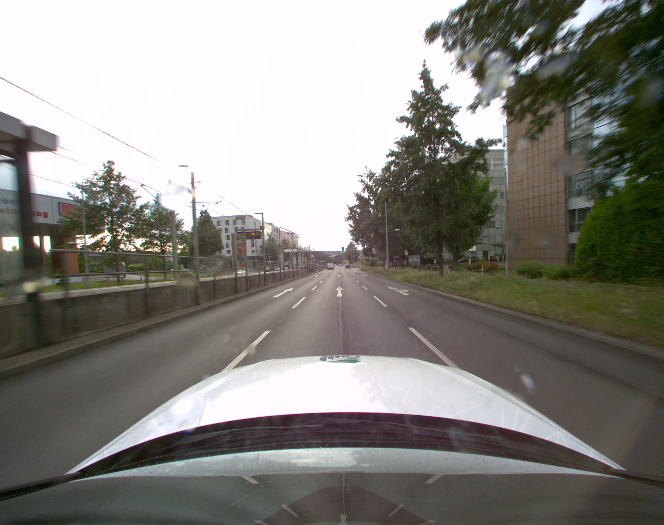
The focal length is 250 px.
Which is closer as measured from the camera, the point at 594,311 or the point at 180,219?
the point at 594,311

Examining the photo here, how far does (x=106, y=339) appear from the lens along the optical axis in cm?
499

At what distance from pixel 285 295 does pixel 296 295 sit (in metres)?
0.53

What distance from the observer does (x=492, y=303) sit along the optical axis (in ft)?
26.6

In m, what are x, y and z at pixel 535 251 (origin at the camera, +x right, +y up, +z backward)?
(23.81, 1.12, -29.79)

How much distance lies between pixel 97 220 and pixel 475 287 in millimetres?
37764

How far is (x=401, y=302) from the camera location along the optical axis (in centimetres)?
969

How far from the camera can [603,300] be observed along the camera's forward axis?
5.76 metres

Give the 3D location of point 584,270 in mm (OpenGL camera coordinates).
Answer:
(13231, -501, -13267)

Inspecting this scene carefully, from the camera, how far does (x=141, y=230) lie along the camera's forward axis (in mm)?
30606

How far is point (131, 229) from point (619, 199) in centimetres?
4253

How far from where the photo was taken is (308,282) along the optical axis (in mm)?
21213

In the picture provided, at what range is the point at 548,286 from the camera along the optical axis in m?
7.92

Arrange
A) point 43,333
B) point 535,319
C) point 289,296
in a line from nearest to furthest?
point 43,333 < point 535,319 < point 289,296

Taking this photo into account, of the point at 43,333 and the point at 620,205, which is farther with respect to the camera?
the point at 620,205

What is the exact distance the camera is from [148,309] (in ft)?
22.2

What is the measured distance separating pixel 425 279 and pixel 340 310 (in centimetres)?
1046

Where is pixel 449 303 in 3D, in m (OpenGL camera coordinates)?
(4.11, -1.53, -9.01)

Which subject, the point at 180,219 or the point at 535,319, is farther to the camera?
the point at 180,219

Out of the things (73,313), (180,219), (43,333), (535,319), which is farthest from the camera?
(180,219)

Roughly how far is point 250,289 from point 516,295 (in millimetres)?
12736

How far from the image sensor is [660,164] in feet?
14.1

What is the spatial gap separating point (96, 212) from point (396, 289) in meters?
32.4
